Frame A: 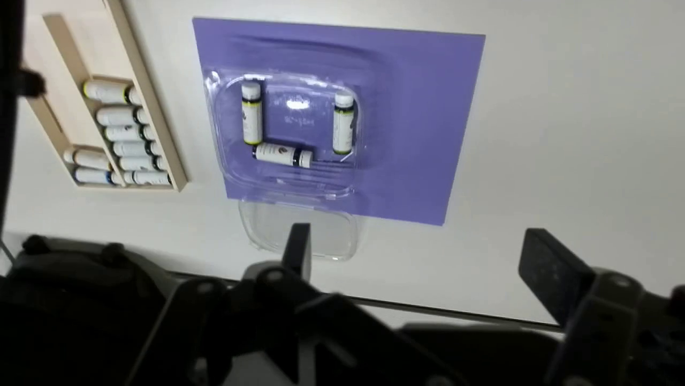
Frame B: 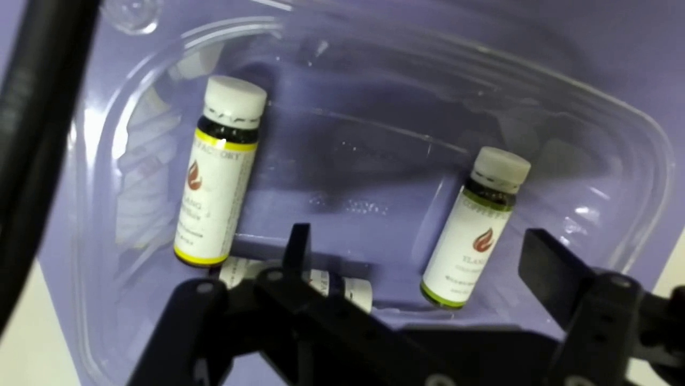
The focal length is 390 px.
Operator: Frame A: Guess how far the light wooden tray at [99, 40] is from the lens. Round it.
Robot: Close to 49 centimeters.
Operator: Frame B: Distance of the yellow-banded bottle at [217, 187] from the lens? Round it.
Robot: Somewhere near 16 centimeters.
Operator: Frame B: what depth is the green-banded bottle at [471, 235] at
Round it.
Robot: Estimated at 18 centimeters.
